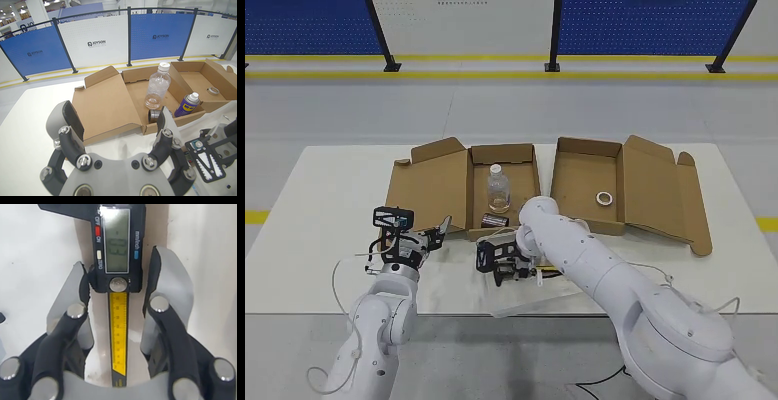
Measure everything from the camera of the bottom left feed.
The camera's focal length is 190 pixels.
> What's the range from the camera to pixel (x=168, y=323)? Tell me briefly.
Pixel (x=168, y=323) is at a depth of 8.2 centimeters.
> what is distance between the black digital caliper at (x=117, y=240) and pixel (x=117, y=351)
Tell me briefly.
The straight-line distance between the black digital caliper at (x=117, y=240) and pixel (x=117, y=351) is 8.9 centimeters.
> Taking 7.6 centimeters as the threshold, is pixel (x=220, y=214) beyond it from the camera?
Yep.
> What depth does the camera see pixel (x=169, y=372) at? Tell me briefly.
Relative to the camera, pixel (x=169, y=372) sits at a depth of 6.9 centimeters.
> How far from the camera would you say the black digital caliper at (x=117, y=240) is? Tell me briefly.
The distance between the lens and the black digital caliper at (x=117, y=240) is 10.2 centimeters.
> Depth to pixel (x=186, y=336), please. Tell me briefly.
The range from the camera to pixel (x=186, y=336) is 7.7 centimeters.
